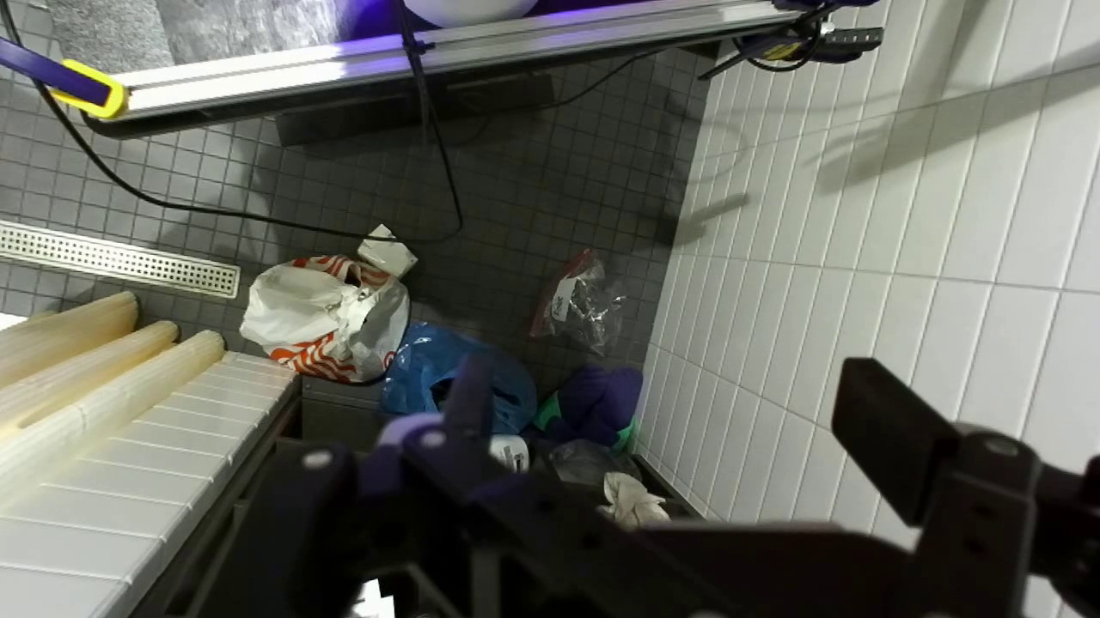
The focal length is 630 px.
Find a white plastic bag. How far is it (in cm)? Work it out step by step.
Location: (299, 294)
Opposite edges: (250, 290), (400, 340)
Apparent size = √((400 - 250)² + (340 - 290)²) = 158 px
Real size ≈ 32.1 cm
Distance from the camera = focal length · real size / apparent size = 630 · 32.1 / 158 = 128.0 cm
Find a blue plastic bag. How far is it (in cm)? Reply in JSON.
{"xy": [433, 350], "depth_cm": 130.5}
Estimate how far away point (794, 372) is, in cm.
100.3
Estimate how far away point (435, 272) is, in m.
1.449
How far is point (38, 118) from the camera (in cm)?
123.6
